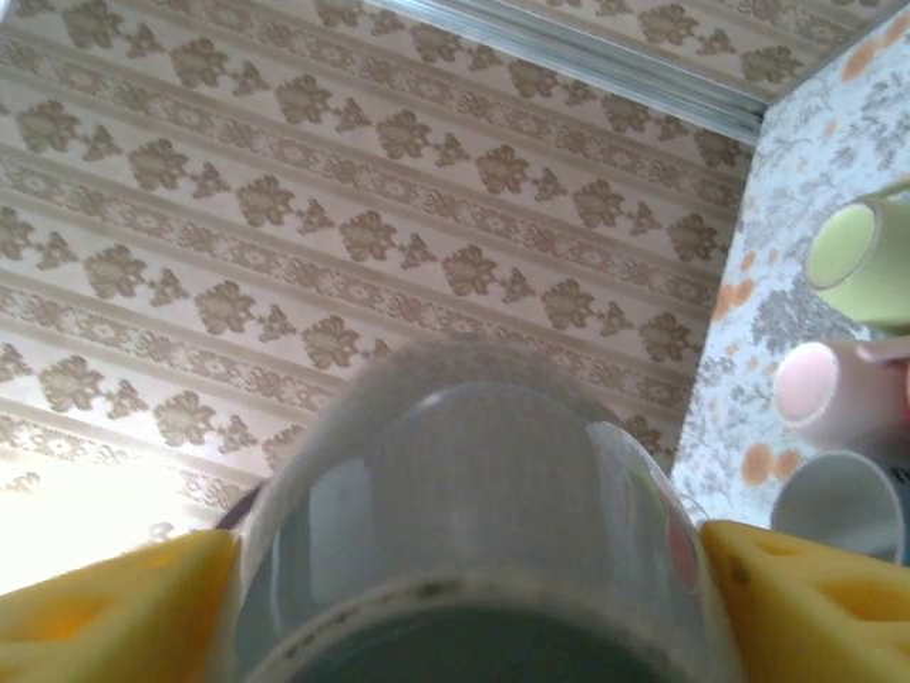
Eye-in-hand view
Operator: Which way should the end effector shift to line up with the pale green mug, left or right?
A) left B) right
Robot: B)
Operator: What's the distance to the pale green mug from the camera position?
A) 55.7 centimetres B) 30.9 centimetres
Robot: B)
